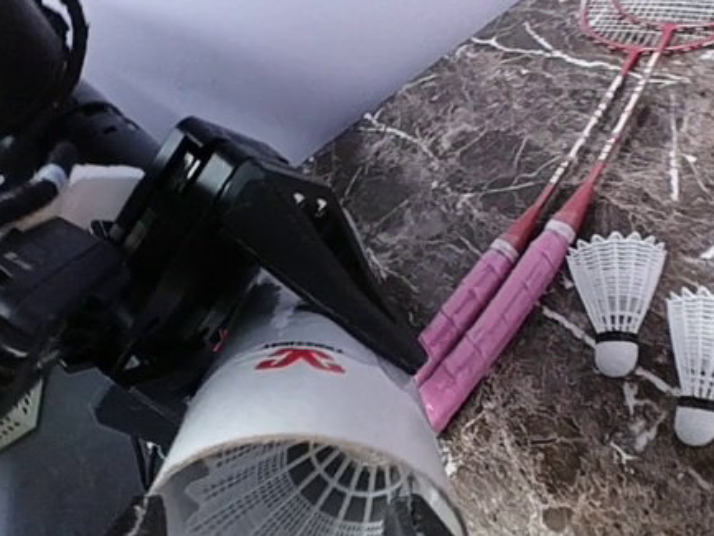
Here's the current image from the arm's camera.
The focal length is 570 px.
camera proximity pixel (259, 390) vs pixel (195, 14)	pixel (259, 390)
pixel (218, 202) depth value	156 mm
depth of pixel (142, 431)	173 mm
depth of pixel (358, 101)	687 mm
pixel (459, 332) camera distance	378 mm
